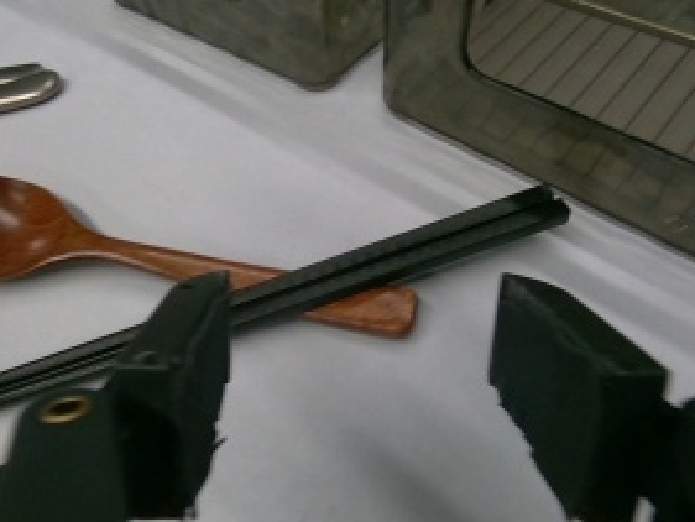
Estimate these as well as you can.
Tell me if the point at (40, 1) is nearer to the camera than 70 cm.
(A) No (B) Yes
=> (B)
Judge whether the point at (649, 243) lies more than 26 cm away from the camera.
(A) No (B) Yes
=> (A)
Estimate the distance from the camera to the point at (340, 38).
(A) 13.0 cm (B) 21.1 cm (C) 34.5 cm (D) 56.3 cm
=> (B)
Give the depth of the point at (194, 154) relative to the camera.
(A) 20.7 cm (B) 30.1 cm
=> (A)
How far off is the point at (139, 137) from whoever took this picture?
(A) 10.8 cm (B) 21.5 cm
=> (B)
